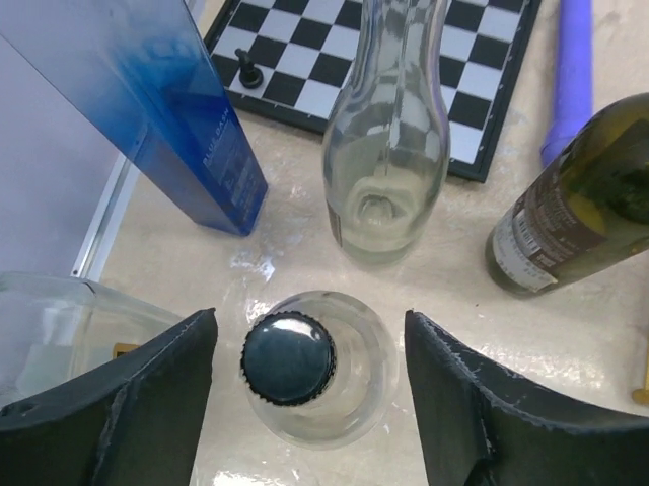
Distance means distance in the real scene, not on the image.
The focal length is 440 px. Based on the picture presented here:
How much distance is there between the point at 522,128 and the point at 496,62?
0.070m

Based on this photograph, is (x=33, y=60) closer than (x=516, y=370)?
Yes

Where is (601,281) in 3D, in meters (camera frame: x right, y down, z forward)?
(0.242, 0.034, 0.372)

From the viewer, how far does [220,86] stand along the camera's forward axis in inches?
10.72

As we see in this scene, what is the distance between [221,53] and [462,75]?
0.803 ft

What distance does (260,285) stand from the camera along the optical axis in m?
0.395

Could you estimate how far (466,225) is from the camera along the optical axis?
1.301 feet

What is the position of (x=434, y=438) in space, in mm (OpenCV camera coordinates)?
(27, 49, 106)

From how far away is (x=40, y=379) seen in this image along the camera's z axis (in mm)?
186

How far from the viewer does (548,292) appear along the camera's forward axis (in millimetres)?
341

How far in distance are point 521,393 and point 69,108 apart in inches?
18.54

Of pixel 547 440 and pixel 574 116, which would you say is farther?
pixel 574 116

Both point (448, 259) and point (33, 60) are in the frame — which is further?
point (448, 259)

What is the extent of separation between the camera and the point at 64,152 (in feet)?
1.391

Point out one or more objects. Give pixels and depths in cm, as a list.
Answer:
- dark cap [288,357]: 12.6 cm

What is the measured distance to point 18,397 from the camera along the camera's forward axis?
0.601 feet

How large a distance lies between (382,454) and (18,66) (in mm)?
435

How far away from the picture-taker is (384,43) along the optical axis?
167 mm
